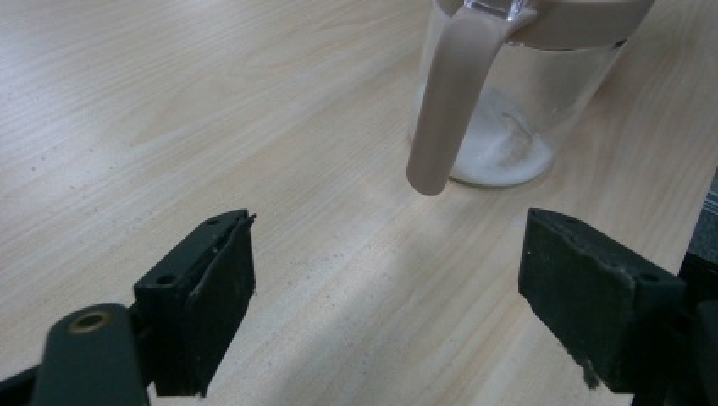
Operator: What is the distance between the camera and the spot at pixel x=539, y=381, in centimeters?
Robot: Depth: 13 cm.
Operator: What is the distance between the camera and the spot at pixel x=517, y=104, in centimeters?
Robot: Depth: 15 cm.
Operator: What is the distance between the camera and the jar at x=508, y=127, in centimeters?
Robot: Depth: 16 cm.
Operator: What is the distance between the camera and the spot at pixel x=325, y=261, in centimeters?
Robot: Depth: 16 cm.
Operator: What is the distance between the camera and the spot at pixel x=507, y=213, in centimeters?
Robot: Depth: 18 cm.
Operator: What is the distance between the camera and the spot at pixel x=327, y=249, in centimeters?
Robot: Depth: 16 cm.
